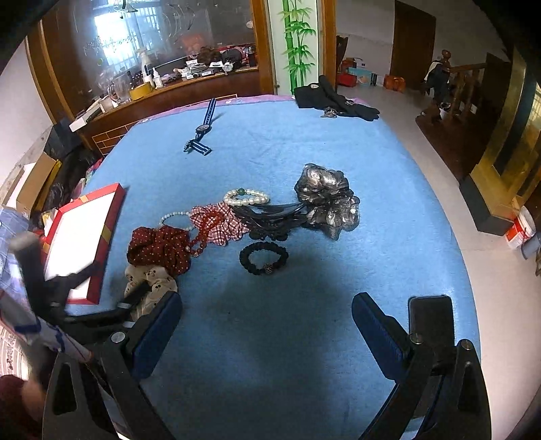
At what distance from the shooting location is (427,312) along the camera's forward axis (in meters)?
0.20

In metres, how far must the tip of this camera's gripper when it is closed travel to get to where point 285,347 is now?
0.12

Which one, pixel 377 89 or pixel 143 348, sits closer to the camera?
pixel 143 348

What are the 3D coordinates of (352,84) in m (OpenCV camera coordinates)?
(1.425, -2.485, 2.570)

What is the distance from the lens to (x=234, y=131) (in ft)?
1.54

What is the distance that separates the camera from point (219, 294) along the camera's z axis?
25.0 centimetres

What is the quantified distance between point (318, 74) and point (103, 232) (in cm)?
99.0

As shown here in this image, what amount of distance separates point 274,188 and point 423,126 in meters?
2.76

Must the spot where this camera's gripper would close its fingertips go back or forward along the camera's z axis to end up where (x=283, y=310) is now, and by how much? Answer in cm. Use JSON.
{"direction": "forward", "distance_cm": 10.3}

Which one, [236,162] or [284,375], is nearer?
[284,375]

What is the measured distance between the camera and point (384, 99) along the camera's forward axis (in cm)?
230.4

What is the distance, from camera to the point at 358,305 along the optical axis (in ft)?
0.33

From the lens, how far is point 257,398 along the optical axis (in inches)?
6.93

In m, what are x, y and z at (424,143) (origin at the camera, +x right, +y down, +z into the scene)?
(1.734, -1.000, 1.625)

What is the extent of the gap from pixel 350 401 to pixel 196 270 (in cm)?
25.9

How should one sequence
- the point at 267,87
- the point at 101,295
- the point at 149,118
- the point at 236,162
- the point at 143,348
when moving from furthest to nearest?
the point at 267,87
the point at 149,118
the point at 236,162
the point at 101,295
the point at 143,348

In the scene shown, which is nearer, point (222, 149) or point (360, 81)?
point (222, 149)

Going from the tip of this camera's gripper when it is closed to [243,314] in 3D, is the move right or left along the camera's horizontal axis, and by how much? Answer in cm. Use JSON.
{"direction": "left", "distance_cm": 2.9}

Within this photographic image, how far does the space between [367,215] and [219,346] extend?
278mm

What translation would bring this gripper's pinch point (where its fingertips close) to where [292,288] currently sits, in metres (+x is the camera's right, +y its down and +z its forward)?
(0.031, 0.030, 0.118)

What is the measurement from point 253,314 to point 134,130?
77.9 centimetres

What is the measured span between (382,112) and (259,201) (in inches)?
106.57

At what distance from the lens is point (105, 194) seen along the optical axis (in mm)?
374

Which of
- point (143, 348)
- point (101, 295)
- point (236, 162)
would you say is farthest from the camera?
point (236, 162)

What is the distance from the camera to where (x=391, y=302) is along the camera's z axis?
219mm

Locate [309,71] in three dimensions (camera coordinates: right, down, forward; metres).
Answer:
(0.192, -0.731, 0.712)

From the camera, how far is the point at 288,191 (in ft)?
1.10
